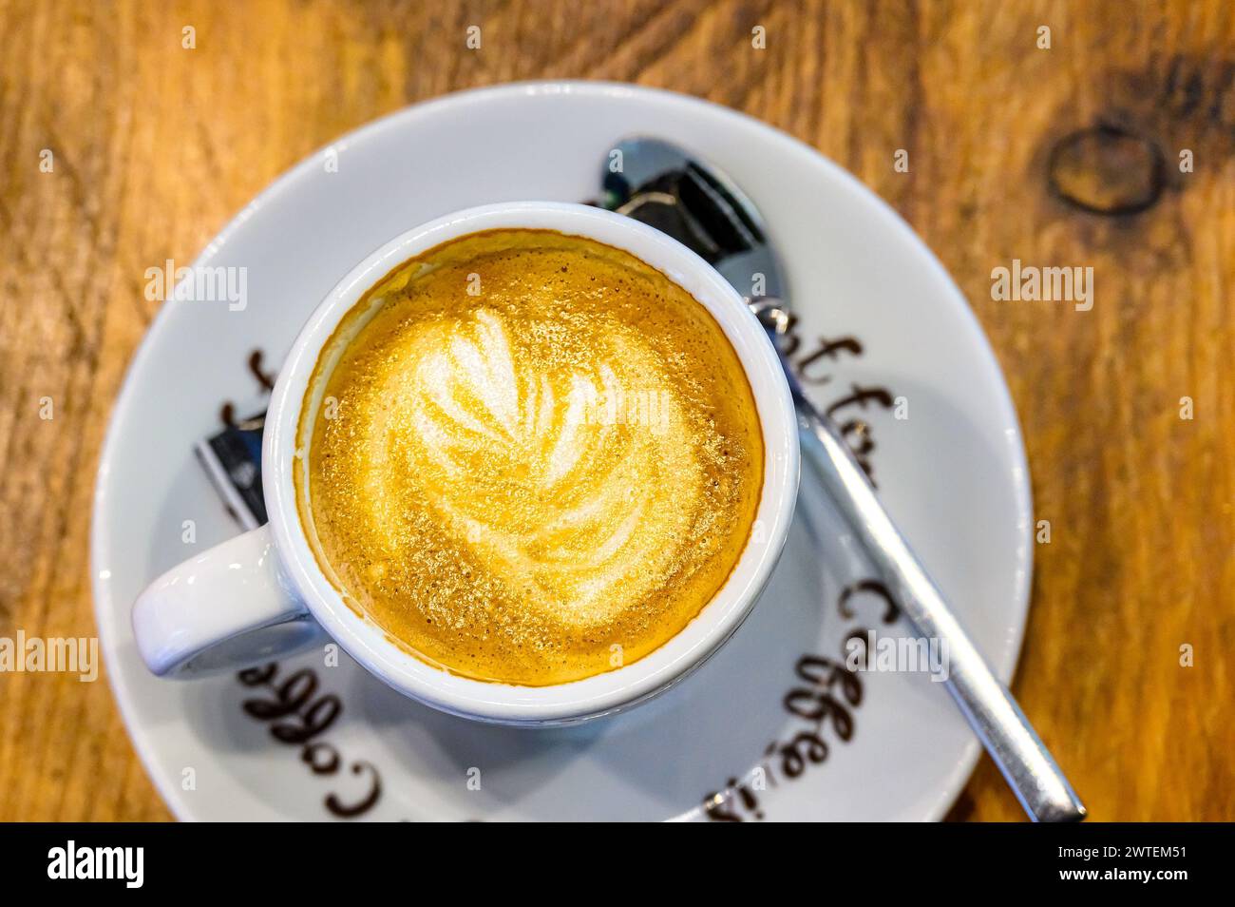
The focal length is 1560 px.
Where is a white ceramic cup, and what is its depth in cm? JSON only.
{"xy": [296, 592], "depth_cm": 20.1}
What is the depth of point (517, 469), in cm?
21.1
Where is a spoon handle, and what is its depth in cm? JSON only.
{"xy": [934, 618], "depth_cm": 22.3}
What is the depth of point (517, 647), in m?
0.208
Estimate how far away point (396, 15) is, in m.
0.253
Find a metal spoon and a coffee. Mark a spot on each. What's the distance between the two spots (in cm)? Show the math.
Metal spoon: pixel (919, 597), depth ≈ 22.4 cm
Coffee: pixel (530, 456), depth ≈ 21.1 cm
Offset across the image ≈ 5.9 cm
Depth offset = 22.4 − 21.1 = 1.3 cm
Straight-line distance = √(offset across the image² + depth offset²) = √(5.9² + 1.3²) = 6.0 cm
